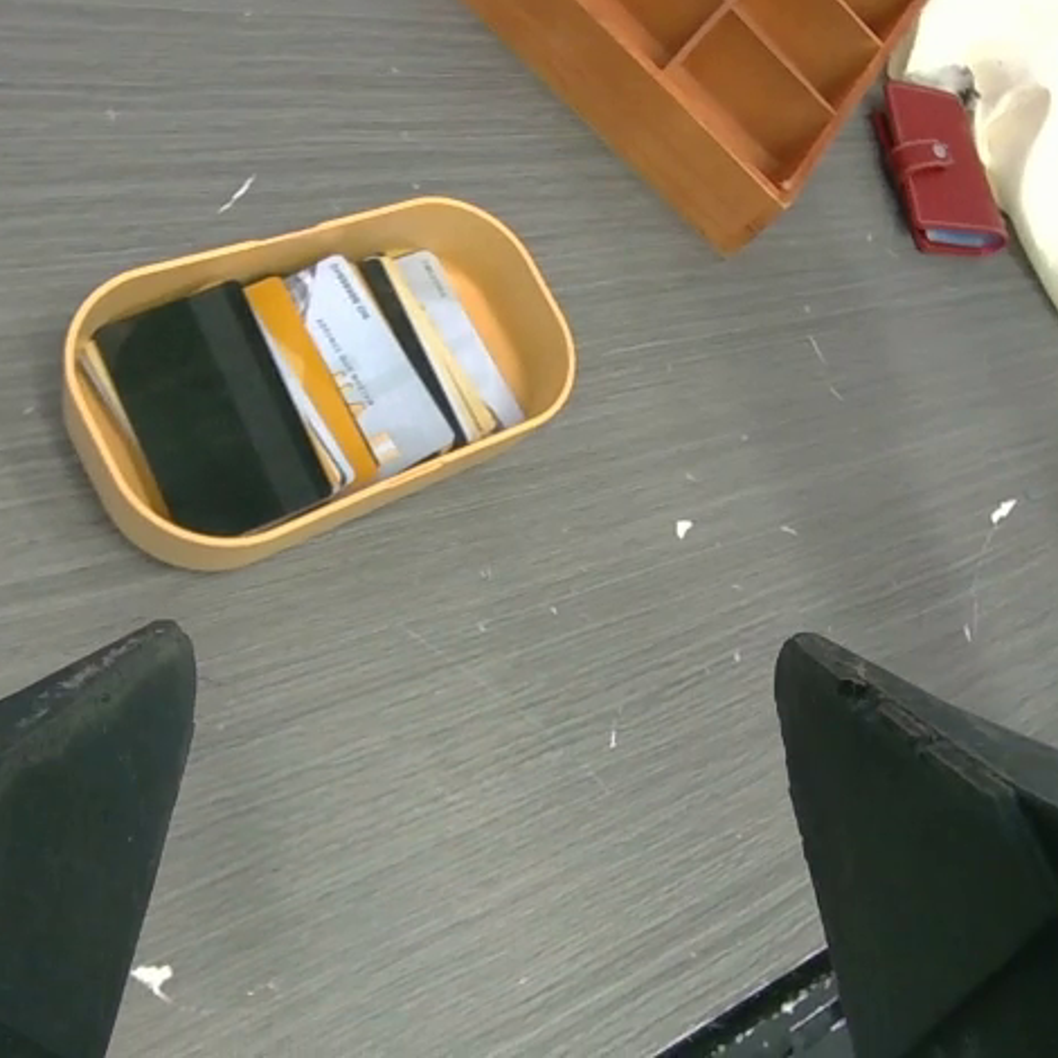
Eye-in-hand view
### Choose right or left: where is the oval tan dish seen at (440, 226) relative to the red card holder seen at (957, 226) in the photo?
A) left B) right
A

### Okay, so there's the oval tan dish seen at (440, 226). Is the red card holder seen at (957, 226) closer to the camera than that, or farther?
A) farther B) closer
A

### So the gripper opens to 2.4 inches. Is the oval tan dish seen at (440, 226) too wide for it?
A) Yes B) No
A

